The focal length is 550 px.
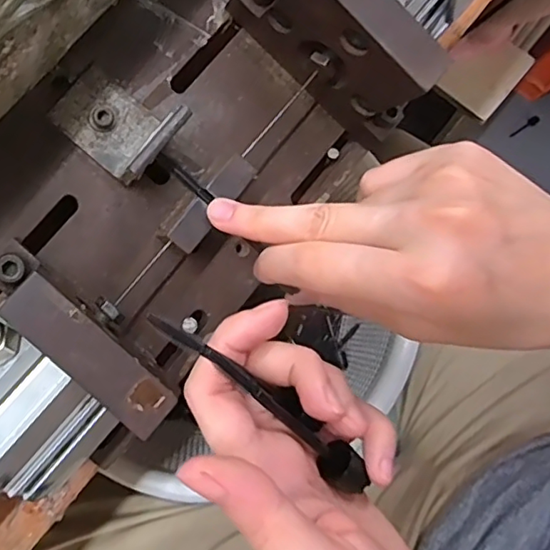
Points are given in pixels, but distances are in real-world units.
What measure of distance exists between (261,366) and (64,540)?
1.068 feet

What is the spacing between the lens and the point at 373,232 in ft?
0.677

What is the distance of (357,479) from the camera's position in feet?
0.732

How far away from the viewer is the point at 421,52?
0.747ft

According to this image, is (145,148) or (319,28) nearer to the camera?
(145,148)

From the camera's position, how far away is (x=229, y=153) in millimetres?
274

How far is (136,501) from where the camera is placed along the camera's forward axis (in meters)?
0.441

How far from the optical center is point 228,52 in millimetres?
271

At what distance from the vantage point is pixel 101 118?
240mm

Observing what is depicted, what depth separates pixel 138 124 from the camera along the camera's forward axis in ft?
0.828

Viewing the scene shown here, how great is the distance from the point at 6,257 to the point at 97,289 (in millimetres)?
48

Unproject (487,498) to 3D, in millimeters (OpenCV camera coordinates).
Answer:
(124, 133, 381)

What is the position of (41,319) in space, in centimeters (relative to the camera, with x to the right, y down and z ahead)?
(-8.2, 1.5, 18.3)

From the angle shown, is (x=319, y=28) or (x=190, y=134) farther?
(x=190, y=134)

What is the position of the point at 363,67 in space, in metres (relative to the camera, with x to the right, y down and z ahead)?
(0.037, -0.091, 0.243)

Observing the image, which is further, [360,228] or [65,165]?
[65,165]

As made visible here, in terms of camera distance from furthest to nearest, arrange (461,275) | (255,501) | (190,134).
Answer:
1. (190,134)
2. (461,275)
3. (255,501)

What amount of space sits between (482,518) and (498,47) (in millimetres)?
794

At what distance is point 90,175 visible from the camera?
250 millimetres

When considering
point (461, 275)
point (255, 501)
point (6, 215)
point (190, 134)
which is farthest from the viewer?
point (190, 134)

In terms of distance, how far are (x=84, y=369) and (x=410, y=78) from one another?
0.171m

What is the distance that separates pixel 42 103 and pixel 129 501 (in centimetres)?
32.6

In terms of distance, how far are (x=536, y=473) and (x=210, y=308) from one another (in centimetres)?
23.0
